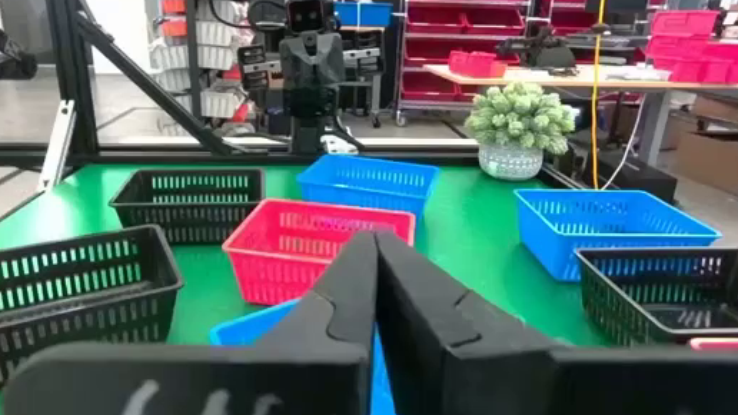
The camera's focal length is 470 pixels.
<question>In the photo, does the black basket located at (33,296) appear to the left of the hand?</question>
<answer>yes</answer>
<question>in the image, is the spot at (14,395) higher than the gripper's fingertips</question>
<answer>no</answer>
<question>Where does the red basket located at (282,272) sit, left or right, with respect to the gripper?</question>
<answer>left</answer>
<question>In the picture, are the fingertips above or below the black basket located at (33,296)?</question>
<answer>above</answer>
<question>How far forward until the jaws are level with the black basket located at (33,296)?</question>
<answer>21.6 cm</answer>
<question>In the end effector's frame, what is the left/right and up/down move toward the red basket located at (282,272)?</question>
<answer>4.5 cm left and 14.8 cm down</answer>
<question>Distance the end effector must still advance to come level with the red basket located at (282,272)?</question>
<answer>22.0 cm</answer>
